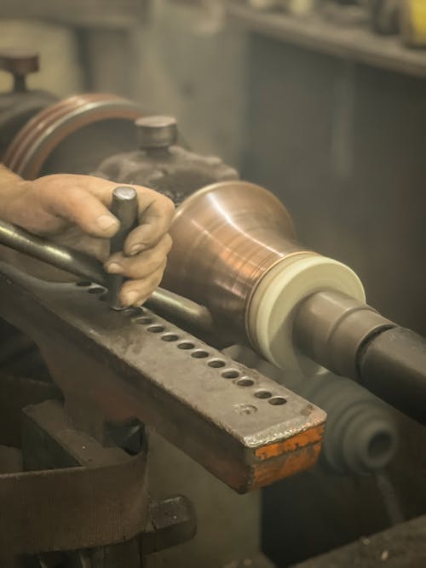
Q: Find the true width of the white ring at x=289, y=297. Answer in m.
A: Close to 0.089 m.
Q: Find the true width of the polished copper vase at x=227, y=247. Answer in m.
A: Close to 0.107 m.
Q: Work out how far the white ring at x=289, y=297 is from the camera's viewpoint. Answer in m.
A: The camera is 0.994 m from the white ring at x=289, y=297.
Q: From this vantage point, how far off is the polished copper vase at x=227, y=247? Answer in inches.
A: 41.6 in.
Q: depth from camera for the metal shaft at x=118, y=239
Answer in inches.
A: I'd estimate 38.1 in.
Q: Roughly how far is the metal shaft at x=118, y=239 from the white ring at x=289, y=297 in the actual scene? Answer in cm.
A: About 13.8 cm apart.
